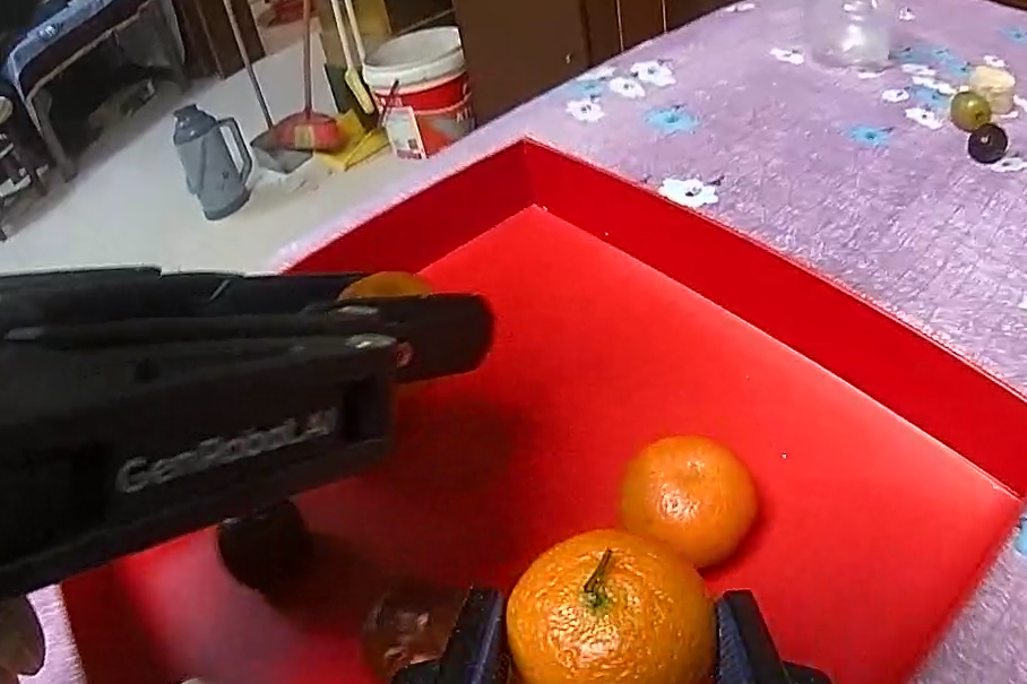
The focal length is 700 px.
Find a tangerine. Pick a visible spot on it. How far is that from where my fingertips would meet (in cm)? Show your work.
Where the fingertips would meet: at (609, 619), depth ≈ 12.9 cm
Tangerine: at (611, 618), depth ≈ 10.3 cm
Forward = object depth − fingertip depth = 10.3 − 12.9 = -2.6 cm
Right of the fingertips ≈ 0.0 cm
Down from the fingertips ≈ -0.7 cm
Distance = √(forward² + right² + down²) = √((-2.6)² + 0.0² + (-0.7)²) = 2.7 cm
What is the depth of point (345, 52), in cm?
180.4
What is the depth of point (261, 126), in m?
2.217
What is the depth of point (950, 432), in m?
0.190
